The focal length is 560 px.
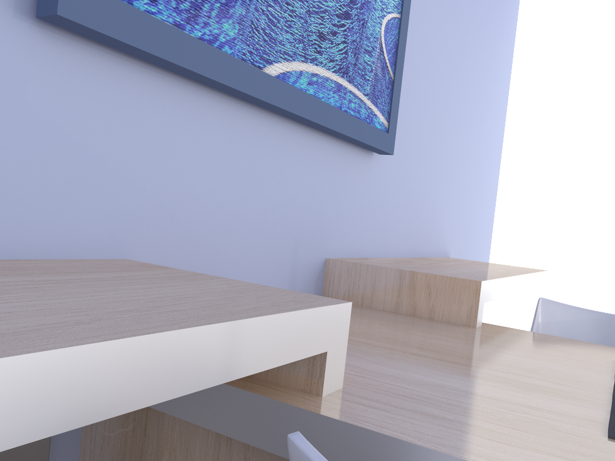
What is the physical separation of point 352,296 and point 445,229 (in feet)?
3.91

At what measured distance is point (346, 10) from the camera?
1.48 m

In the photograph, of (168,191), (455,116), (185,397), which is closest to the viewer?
(185,397)

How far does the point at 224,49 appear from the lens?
3.54ft

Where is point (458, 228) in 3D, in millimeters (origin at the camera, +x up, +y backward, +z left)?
(10, -2868, -777)

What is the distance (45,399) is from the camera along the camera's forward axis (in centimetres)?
38

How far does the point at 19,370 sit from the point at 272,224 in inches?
41.7

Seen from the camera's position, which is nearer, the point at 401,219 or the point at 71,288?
the point at 71,288

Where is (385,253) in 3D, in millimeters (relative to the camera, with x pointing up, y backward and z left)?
(-84, -2068, -290)

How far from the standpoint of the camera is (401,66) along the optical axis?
1827 millimetres

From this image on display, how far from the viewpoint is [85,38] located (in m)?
0.89

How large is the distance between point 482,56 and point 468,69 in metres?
0.26

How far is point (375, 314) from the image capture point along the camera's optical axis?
1.48m

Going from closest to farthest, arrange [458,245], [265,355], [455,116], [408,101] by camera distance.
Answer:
[265,355] < [408,101] < [455,116] < [458,245]

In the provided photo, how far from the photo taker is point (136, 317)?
513 millimetres

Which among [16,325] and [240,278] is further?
[240,278]

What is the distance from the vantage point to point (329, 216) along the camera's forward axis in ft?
5.46

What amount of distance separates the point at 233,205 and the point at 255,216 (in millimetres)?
91

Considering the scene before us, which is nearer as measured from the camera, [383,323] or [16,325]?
[16,325]

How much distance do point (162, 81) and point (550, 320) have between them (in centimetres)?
131

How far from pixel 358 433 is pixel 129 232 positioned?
22.9 inches

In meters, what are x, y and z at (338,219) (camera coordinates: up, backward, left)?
(0.03, -1.72, -0.10)

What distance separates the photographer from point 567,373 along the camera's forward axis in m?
1.03
